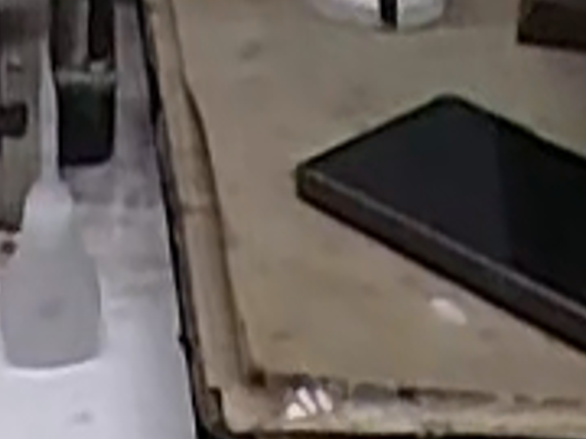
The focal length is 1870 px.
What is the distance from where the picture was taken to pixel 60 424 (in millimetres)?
623

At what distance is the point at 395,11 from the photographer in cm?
72.9

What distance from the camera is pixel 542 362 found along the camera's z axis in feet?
1.64

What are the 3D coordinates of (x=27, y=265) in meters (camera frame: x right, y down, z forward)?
(-0.092, 0.016, 0.647)

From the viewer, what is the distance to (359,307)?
1.680 feet

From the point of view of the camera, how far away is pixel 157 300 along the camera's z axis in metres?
0.71

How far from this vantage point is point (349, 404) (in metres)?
0.48

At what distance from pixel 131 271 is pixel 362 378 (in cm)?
25.0

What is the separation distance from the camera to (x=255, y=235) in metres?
0.53

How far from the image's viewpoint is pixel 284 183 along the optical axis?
574 mm

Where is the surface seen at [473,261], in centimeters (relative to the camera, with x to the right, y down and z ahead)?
(5.0, 1.2, 53.4)

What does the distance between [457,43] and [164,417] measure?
0.610ft

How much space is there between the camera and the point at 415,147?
0.59m

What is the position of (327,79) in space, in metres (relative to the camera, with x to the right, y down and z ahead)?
(0.012, -0.049, 0.663)
